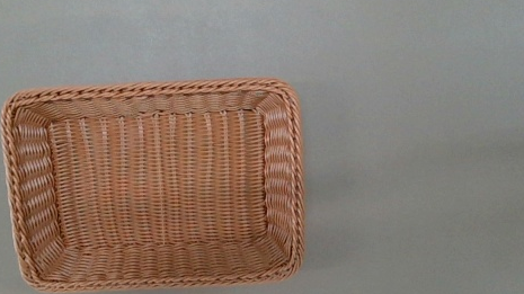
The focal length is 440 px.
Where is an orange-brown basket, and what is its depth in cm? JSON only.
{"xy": [148, 185], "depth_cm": 56.3}
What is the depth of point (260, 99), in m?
0.52
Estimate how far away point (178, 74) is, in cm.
54.7
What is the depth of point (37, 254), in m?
0.53
